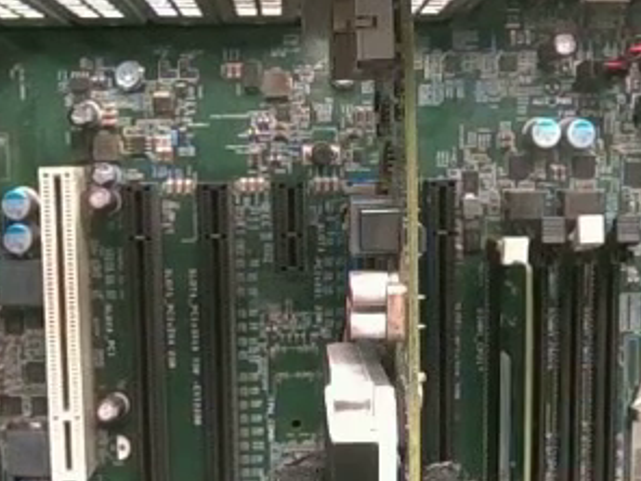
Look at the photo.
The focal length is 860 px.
### Please tell me the depth of the spot at pixel (96, 254) as seen from the camera. [cm] Return JSON.
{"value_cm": 23.8}

### Please verify whether the lens is less than 20 cm from the spot at pixel (230, 165). Return JSON.
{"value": false}

### Can you estimate how far the spot at pixel (230, 165) is from the spot at pixel (159, 202) in cm? Return JSON.
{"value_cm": 2.2}

### How far is the spot at pixel (590, 157) from me, looking through this camera in cm? Return JSON.
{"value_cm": 24.1}

### The spot at pixel (299, 412) closer than 20 cm to the lens? Return JSON.
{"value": false}

### Depth estimate for the spot at pixel (159, 202), please. [cm] Return JSON.
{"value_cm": 23.6}

### Range to the spot at pixel (555, 161) in cm? Return JSON.
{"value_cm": 24.1}

